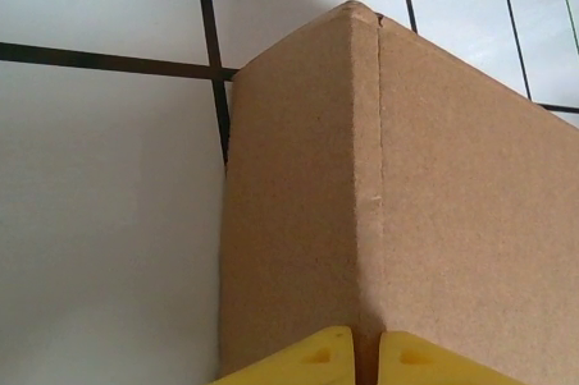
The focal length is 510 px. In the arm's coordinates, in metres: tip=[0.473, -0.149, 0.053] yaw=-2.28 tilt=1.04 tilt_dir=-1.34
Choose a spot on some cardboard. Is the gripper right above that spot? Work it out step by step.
Cardboard: at (406, 196)
Spot straight below the gripper: (250, 353)
Gap right in the picture ~ 0.015 m
Gap up in the picture ~ 0.034 m
Picture right, in the arm's axes = (cos(yaw), sin(yaw)) = (cos(-2.28), sin(-2.28)) = (-0.651, -0.759)
Picture up, in the arm's axes = (-sin(yaw), cos(yaw)) = (0.759, -0.651)
Move = gap right * picture right + gap up * picture up = 0.015 * (-0.651, -0.759) + 0.034 * (0.759, -0.651) = (0.016, -0.034) m
Goal = tip + move = (0.473, -0.149) + (0.016, -0.034) = (0.489, -0.183) m
Distance to move = sqrt(0.016**2 + (-0.034)**2) = 0.038 m
Lined up (within 0.02 m)? 0.038 >= 0.02, so no
